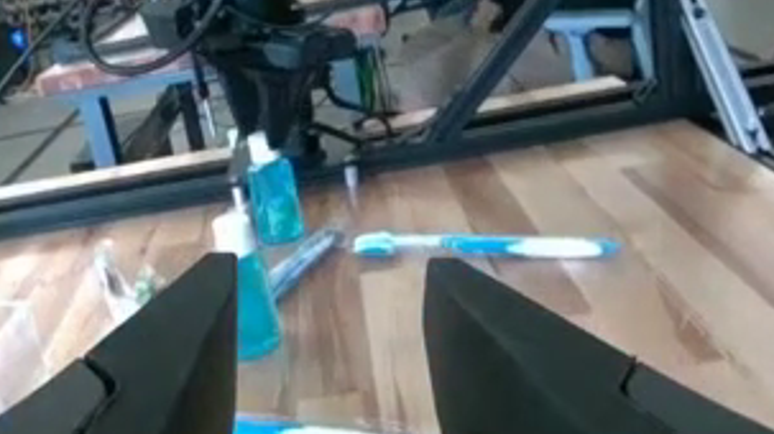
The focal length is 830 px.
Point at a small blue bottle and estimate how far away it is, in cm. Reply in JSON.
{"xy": [272, 182], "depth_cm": 65.4}
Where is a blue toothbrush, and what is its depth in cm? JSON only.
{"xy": [379, 243], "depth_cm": 61.3}
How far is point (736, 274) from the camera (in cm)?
48.8
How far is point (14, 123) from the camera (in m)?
4.730
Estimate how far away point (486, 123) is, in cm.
78.4
